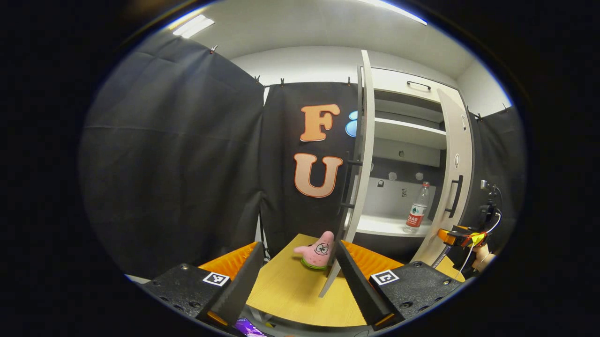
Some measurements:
more distant: the pink plush toy at (317, 252) or the bottle at (417, 208) ... The pink plush toy.
distance from camera to the cabinet shelf at (379, 225) ... 50.9 cm.
depth of the surface at (352, 86) ... 93.9 cm.
the surface at (288, 226) range from camera ... 105.8 cm.
closer: the surface at (313, 91) or the surface at (397, 101) ... The surface at (397, 101).
more distant: the surface at (410, 93) or the surface at (328, 188) ... The surface at (328, 188).
camera depth of the surface at (228, 76) ... 68.9 cm.
